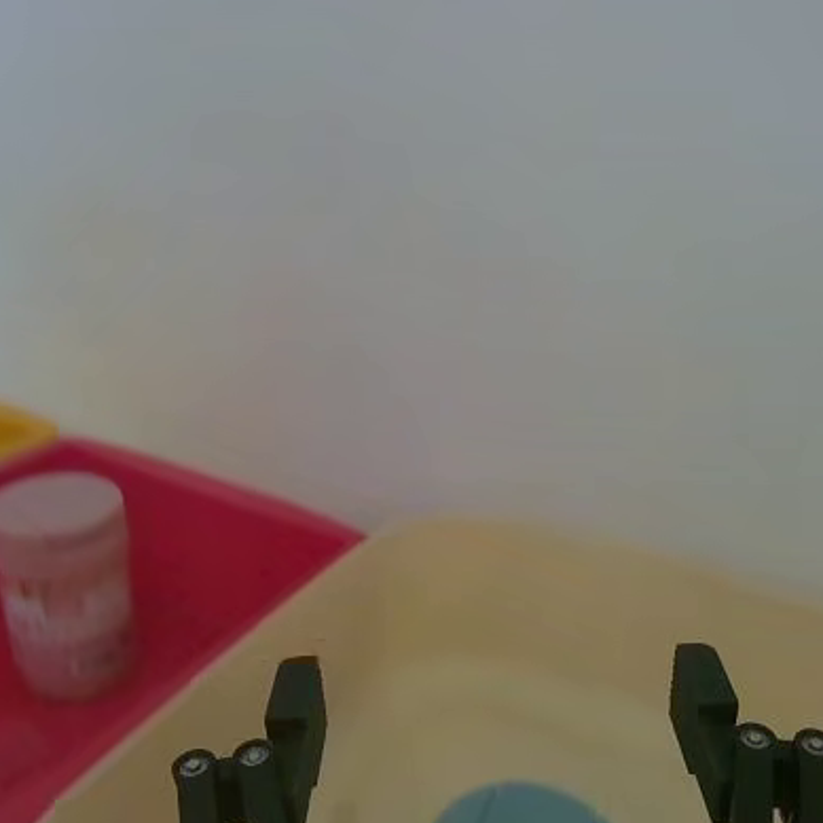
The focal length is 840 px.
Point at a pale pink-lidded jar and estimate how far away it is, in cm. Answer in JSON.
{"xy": [53, 525], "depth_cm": 30.6}
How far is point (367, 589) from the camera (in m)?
0.329
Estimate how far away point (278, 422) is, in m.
0.459
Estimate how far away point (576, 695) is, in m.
0.359
